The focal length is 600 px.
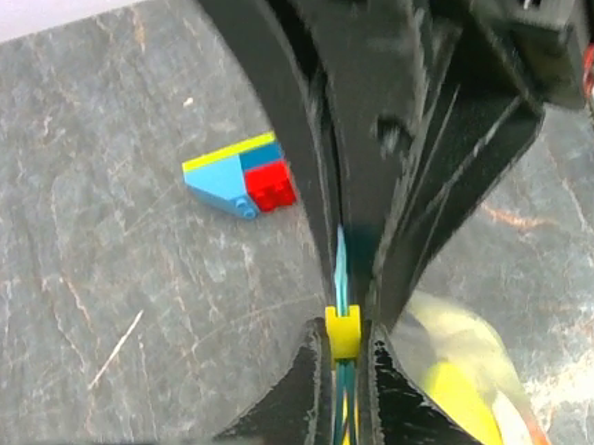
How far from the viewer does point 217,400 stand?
426 mm

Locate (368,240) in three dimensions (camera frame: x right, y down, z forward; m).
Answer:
(0.016, 0.004, 0.132)

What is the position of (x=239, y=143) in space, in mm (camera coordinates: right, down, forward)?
(-44, -61, 482)

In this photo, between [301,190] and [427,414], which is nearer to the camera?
[427,414]

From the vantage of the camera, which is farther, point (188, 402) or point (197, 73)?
point (197, 73)

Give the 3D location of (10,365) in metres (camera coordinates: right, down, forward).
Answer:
(-0.228, 0.116, 0.493)

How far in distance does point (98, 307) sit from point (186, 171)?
131mm

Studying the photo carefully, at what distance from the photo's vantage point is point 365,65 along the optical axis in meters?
0.096

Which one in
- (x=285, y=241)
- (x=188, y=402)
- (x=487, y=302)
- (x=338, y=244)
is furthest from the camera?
(x=285, y=241)

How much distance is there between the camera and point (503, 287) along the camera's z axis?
39.9cm

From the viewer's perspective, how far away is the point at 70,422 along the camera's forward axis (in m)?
0.453

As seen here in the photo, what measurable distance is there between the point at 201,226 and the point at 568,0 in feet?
1.352

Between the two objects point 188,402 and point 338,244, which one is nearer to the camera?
point 338,244

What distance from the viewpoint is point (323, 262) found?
14.4 centimetres

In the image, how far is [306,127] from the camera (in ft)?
0.401

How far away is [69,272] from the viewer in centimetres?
51.7

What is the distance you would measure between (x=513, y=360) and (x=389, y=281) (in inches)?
10.52

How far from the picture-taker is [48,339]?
49.3 centimetres

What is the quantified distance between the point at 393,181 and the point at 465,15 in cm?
3.3

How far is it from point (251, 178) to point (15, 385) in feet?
0.812

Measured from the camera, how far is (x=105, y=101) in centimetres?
59.6

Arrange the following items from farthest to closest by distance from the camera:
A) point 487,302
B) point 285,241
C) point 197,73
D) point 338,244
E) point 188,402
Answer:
point 197,73 > point 285,241 > point 188,402 > point 487,302 > point 338,244

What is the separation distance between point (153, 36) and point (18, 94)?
150 millimetres
